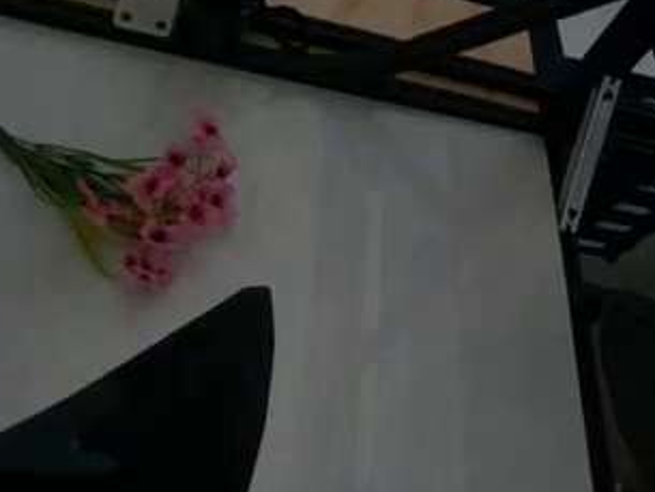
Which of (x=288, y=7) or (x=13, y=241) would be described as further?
(x=288, y=7)

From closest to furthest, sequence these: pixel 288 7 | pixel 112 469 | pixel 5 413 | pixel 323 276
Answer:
pixel 112 469
pixel 5 413
pixel 323 276
pixel 288 7

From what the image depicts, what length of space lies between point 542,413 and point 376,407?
0.140m

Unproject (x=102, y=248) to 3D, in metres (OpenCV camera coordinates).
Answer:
(-0.165, 0.001, 0.529)

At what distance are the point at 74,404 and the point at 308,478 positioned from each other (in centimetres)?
44.9

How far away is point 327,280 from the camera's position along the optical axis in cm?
57.1

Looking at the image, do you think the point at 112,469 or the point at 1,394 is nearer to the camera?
the point at 112,469

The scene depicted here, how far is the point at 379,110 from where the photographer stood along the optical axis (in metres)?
0.673

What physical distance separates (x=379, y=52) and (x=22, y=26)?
1.036 ft

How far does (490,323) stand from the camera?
0.589 m

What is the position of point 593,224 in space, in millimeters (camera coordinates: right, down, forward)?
(323, -26, 818)

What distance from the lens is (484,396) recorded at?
555mm

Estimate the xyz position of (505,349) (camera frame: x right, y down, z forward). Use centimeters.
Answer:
(15.0, 8.6, 57.9)

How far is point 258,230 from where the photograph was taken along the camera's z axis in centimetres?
57.8

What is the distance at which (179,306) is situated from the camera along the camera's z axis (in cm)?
53.3

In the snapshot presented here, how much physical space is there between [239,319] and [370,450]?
1.465 ft

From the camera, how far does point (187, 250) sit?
0.554 metres

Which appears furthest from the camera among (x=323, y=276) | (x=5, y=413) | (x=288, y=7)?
(x=288, y=7)

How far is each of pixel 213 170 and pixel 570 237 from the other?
0.339 metres

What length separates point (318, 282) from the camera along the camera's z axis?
0.569 metres

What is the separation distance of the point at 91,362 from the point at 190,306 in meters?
0.078

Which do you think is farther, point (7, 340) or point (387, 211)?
point (387, 211)

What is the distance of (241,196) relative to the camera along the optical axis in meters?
0.588
